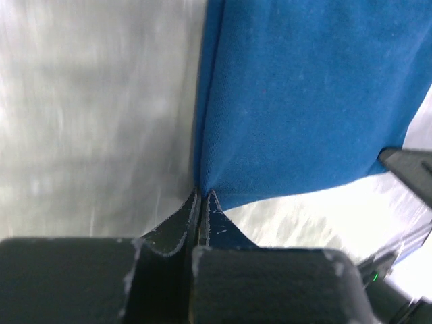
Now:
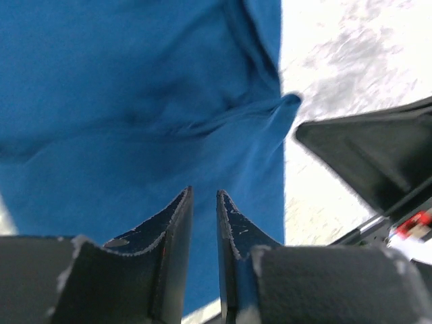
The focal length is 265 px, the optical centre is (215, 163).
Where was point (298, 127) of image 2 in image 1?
moved
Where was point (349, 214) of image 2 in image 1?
[373, 243]
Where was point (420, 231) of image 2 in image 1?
out of view
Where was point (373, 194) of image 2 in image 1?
moved
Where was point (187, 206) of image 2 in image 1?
on the gripper
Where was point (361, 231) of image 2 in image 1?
[373, 260]
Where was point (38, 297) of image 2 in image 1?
on the gripper
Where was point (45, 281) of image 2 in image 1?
on the gripper
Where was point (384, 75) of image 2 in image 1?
out of view
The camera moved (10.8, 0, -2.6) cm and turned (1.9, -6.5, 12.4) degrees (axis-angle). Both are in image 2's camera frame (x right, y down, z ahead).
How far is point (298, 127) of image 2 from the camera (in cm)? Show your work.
Match in image 1: it moved, so can't triangulate
Depth by eye ≈ 18.7 cm
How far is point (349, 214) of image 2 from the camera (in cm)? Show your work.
Match in image 1: (373, 243)
Lens distortion: small
Corrected for the turn = (373, 243) rotated by (-1.9, 6.5, -12.4) degrees = (435, 217)
Parallax in x = 435 - 349 = 86 px
Pixels from centre = 435 - 215 = 220 px
Depth = (focal length · move right - pixels from centre · move ahead) / parallax = (265 · 10.8 - 220 · (-2.6)) / 86 = (2862 - (-572)) / 86 = 3434 / 86 = 39.9 cm
